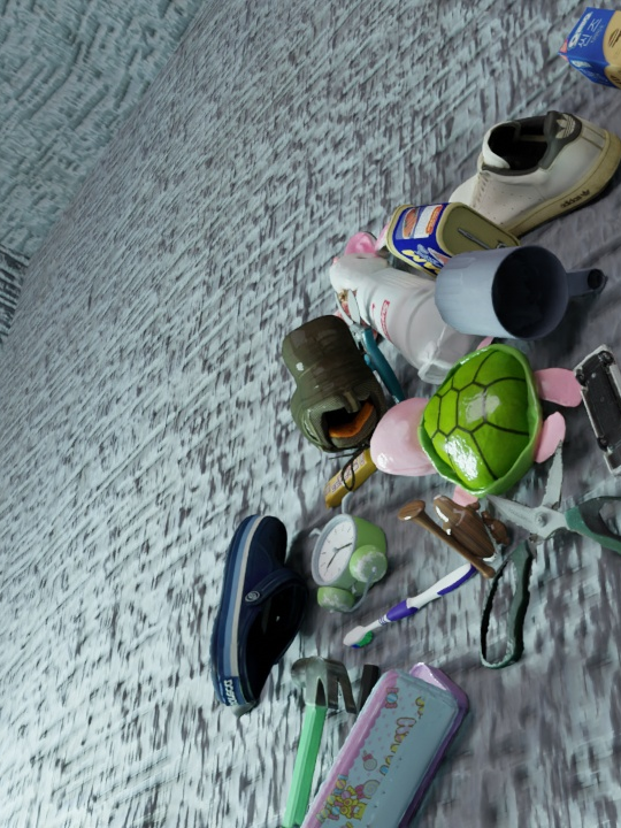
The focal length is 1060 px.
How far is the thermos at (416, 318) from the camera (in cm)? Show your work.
Opposite edges: (365, 275), (457, 362)
Physical span parallel to the image plane ≈ 13.5 cm
Span in the image = √((457 - 365)² + (362 - 275)²) = 127 px
Depth = focal length × physical span / span in the image = 1060 × 13.5 / 127 = 112.7 cm
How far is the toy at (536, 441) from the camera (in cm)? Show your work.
Opposite edges: (407, 476), (564, 368)
Physical span parallel to the image plane ≈ 17.5 cm
Span in the image = √((564 - 407)² + (476 - 368)²) = 191 px
Depth = focal length × physical span / span in the image = 1060 × 17.5 / 191 = 97.1 cm
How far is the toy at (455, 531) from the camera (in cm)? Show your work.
Opposite edges: (401, 507), (496, 572)
Physical span parallel to the image plane ≈ 10.0 cm
Span in the image = √((496 - 401)² + (572 - 507)²) = 115 px
Depth = focal length × physical span / span in the image = 1060 × 10.0 / 115 = 92.2 cm
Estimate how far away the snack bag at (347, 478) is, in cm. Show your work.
Opposite edges: (324, 503), (371, 457)
Physical span parallel to the image plane ≈ 7.4 cm
Span in the image = √((371 - 324)² + (503 - 457)²) = 66 px
Depth = focal length × physical span / span in the image = 1060 × 7.4 / 66 = 118.8 cm
